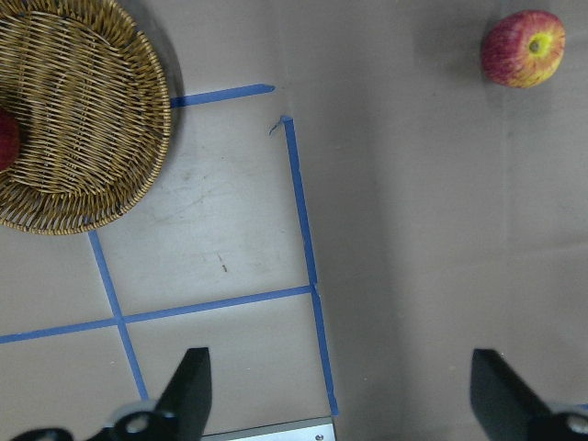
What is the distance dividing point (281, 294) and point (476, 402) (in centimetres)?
40.8

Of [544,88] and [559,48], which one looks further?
[544,88]

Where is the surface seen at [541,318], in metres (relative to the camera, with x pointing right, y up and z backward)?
(0.325, -0.133, -0.581)

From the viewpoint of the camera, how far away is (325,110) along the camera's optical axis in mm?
472

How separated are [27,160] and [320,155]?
1.034 ft

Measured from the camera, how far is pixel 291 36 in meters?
0.45

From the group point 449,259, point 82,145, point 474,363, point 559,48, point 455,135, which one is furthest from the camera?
point 449,259

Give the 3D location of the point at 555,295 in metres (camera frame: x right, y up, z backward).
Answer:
(0.338, -0.100, -0.572)

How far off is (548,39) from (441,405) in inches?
19.07

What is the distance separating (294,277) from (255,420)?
0.22m

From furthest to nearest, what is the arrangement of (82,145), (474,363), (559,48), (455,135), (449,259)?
1. (449,259)
2. (455,135)
3. (82,145)
4. (559,48)
5. (474,363)

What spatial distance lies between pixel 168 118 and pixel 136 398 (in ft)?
1.22

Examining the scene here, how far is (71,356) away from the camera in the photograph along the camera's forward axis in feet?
1.77

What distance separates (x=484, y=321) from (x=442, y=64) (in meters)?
0.34

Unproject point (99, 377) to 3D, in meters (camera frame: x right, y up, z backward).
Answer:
(-0.262, -0.202, -0.553)

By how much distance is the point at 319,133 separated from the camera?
47.9 centimetres

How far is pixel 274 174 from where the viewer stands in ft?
1.60

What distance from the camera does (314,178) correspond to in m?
0.49

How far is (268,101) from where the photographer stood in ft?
1.52

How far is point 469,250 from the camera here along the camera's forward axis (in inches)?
21.24

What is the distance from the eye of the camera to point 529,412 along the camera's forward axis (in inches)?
4.19

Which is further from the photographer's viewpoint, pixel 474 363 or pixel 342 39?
pixel 342 39
